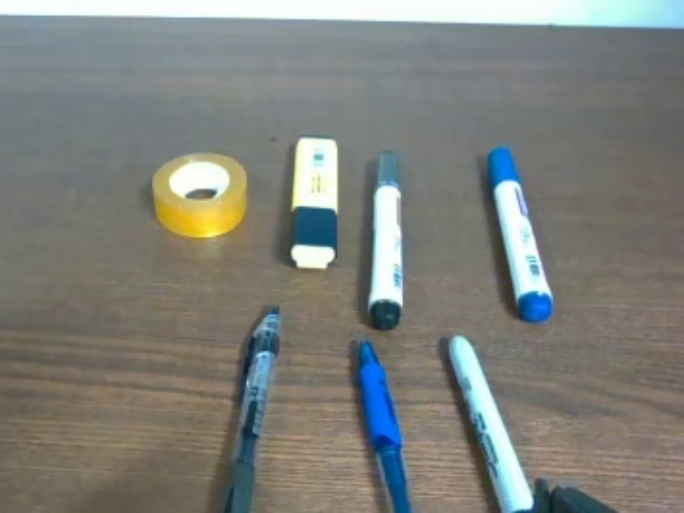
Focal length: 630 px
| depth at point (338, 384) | 28 cm. |
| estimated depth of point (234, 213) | 35 cm. |
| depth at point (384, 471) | 24 cm. |
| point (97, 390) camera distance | 26 cm. |
